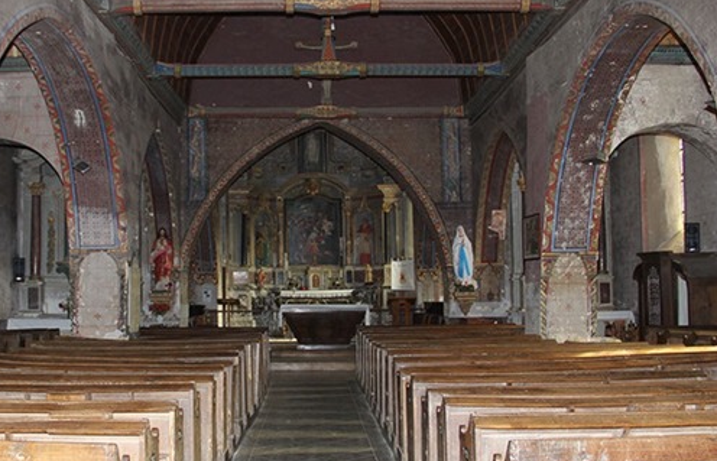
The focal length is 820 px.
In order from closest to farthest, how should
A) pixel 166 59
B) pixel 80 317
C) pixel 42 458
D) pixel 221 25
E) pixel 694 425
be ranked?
pixel 42 458
pixel 694 425
pixel 80 317
pixel 166 59
pixel 221 25

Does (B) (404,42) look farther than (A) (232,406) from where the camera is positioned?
Yes

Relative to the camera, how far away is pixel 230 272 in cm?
2228

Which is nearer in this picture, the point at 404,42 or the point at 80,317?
the point at 80,317

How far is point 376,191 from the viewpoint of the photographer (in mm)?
22937

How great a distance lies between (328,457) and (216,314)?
14.5m

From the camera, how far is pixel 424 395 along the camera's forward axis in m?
5.30

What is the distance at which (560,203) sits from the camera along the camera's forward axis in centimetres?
1091

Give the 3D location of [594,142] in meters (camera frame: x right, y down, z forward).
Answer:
(3.03, -1.13, 10.69)

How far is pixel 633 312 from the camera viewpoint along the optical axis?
1561cm

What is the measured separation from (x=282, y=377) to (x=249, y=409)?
3.87 m

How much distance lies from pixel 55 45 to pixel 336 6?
330 centimetres

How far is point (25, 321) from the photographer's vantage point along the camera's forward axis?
1579 centimetres

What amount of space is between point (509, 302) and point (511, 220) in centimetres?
195

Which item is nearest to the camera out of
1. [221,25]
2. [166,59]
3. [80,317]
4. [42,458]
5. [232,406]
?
[42,458]

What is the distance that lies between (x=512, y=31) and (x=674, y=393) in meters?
9.09

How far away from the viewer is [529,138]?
1193 cm

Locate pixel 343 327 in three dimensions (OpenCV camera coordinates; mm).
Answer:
(-297, 1872, 15857)

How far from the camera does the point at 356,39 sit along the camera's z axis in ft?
55.0

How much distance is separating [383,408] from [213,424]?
268cm

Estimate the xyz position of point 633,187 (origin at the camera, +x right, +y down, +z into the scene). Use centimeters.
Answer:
(524, -83, 1590)

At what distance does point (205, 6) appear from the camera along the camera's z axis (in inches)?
393

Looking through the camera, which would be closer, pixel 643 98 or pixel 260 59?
pixel 643 98
